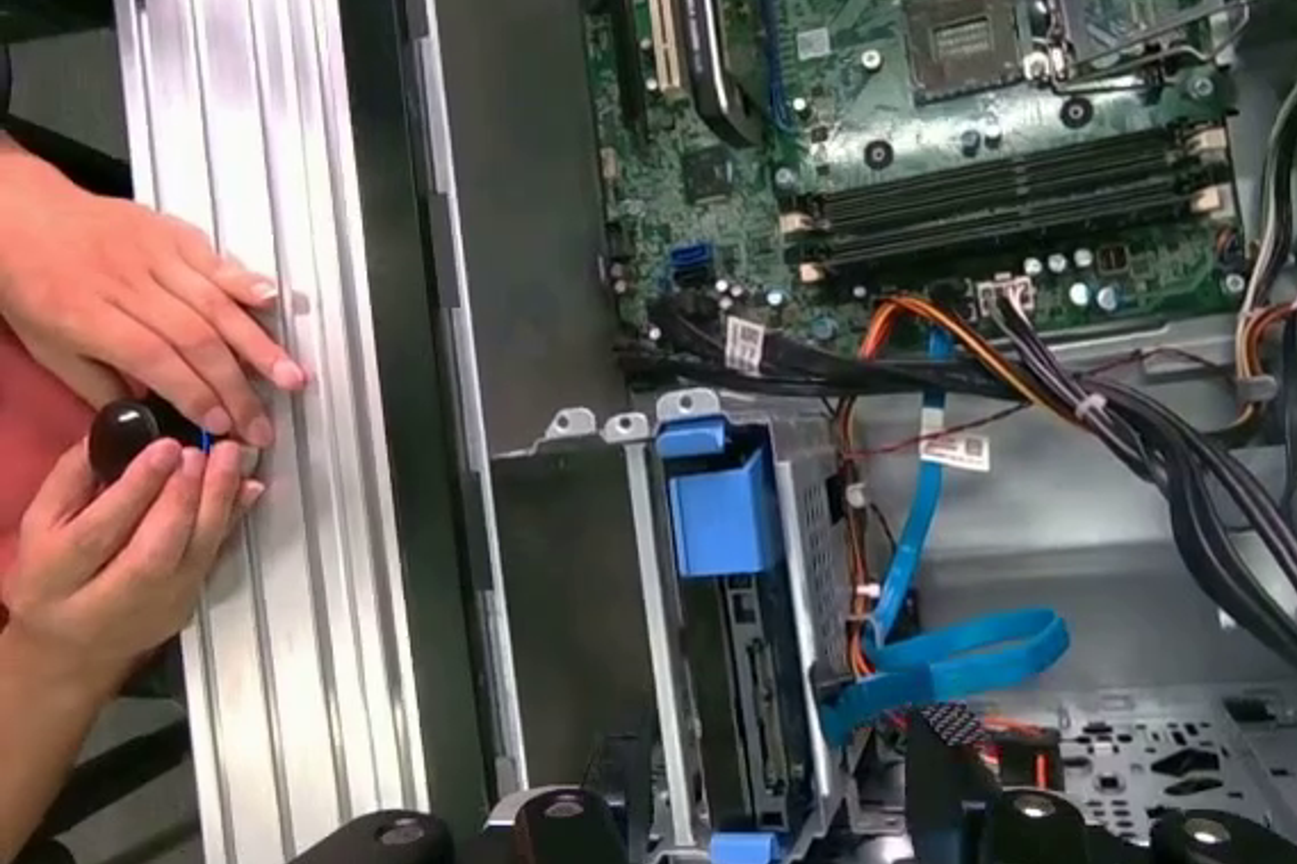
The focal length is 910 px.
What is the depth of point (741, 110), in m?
0.34
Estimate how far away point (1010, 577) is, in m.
0.37
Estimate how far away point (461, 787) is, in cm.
23.8
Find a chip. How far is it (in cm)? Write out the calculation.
Pixel: (965, 51)
Edges: (907, 51), (1015, 33)
Apparent size = √((1015 − 907)² + (51 − 33)²) = 109 px
Real size ≈ 4.1 cm
Depth = focal length × real size / apparent size = 910 × 4.1 / 109 = 34.2 cm
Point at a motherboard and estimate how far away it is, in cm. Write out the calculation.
Pixel: (894, 62)
Edges: (592, 98), (1216, 60)
Apparent size = √((1216 − 592)² + (98 − 60)²) = 625 px
Real size ≈ 24.9 cm
Depth = focal length × real size / apparent size = 910 × 24.9 / 625 = 36.3 cm
